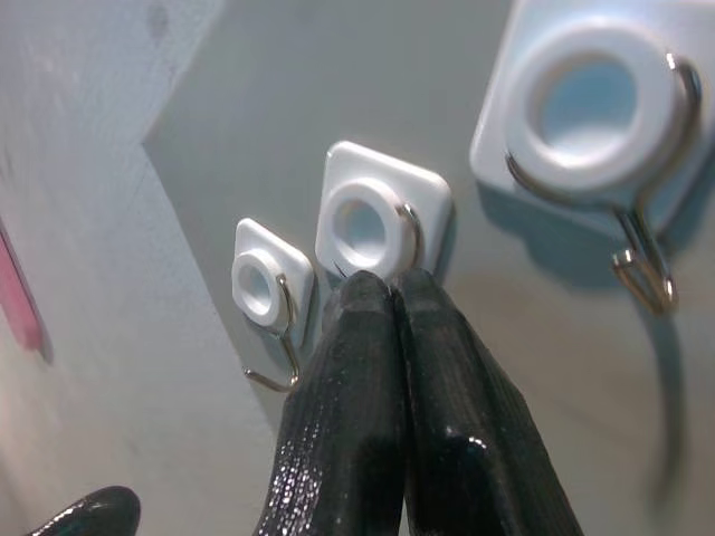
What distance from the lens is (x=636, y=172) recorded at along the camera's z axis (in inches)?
3.21

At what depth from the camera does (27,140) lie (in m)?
0.38

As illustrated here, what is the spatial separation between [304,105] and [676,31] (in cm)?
9.7

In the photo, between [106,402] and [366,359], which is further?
[106,402]

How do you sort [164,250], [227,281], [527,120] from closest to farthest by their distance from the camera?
[527,120] → [227,281] → [164,250]

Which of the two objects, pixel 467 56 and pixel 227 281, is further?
pixel 227 281

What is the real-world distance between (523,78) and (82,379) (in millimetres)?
510

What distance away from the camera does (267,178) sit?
16.4 centimetres

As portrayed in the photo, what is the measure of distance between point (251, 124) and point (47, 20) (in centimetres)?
21.4

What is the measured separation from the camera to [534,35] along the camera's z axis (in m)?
0.09

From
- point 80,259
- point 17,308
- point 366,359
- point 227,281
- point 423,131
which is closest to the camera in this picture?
point 366,359

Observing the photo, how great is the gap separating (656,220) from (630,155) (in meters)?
0.01

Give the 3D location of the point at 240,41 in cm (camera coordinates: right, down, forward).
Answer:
(-4.0, -7.7, 15.7)

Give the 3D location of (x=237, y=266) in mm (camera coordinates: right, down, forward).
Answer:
(-48, 2, 181)

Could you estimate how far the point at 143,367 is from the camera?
13.06 inches

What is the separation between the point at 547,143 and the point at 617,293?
3.3 centimetres

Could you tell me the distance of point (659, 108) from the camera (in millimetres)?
77

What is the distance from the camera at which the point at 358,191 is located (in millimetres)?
125

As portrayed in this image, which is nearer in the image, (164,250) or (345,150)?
(345,150)

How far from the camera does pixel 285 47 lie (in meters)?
0.14

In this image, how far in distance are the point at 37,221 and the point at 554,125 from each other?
1.553 ft

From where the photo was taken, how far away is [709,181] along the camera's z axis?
0.249 feet

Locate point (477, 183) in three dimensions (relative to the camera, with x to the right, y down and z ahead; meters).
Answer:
(0.028, -0.019, 0.107)
